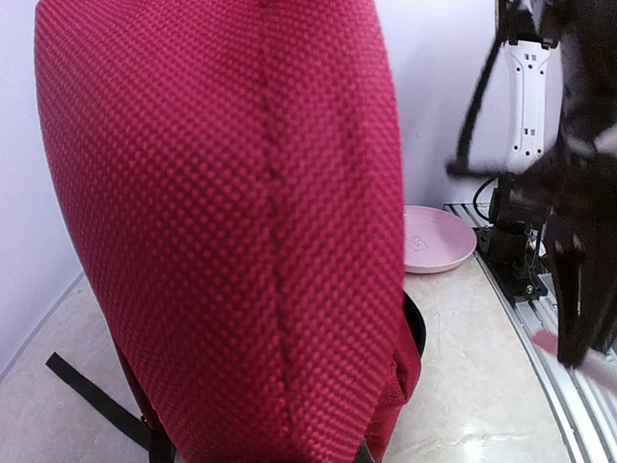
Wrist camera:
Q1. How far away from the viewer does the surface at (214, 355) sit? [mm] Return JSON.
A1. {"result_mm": 49}

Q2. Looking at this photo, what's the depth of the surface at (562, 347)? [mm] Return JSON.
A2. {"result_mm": 136}

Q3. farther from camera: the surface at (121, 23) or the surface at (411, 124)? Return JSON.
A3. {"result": "surface at (411, 124)"}

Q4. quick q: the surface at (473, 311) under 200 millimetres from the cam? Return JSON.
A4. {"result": false}

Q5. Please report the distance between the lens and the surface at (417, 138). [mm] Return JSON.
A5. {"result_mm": 622}

